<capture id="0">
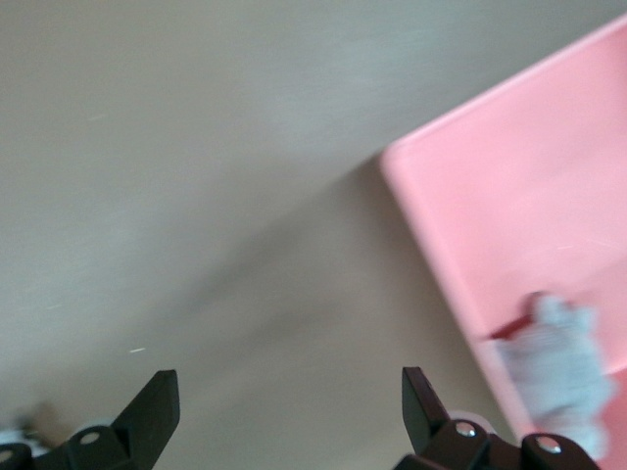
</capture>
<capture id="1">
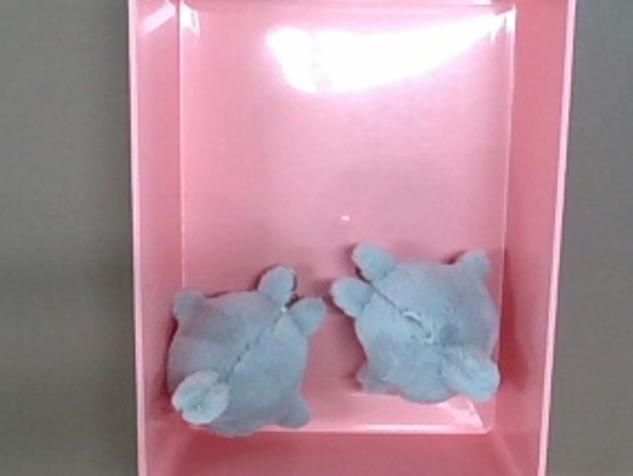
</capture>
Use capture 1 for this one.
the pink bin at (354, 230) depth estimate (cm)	58
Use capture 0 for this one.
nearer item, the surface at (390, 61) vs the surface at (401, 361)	surface at (390, 61)
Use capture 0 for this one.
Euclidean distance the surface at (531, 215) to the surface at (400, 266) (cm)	12
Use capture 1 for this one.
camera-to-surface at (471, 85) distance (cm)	57
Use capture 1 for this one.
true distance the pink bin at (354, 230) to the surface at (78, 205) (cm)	19
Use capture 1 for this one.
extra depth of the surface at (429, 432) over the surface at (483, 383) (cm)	8
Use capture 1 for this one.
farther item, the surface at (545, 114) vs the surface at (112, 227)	surface at (112, 227)
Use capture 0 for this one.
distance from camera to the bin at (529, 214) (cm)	33
